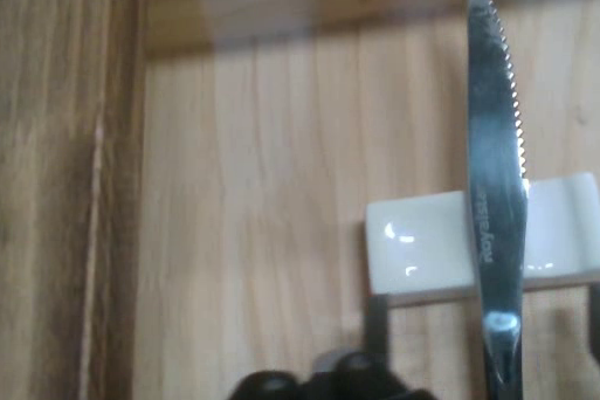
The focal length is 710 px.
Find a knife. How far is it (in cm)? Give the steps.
Location: (497, 179)
Edges: (469, 204), (526, 202)
Size in the image = √((526 - 469)² + (204 - 202)²) = 57 px
Physical size ≈ 1.7 cm
Depth = focal length · physical size / size in the image = 710 · 1.7 / 57 = 21.2 cm
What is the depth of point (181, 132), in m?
0.264
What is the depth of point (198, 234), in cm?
25.1
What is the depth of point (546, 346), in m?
0.220
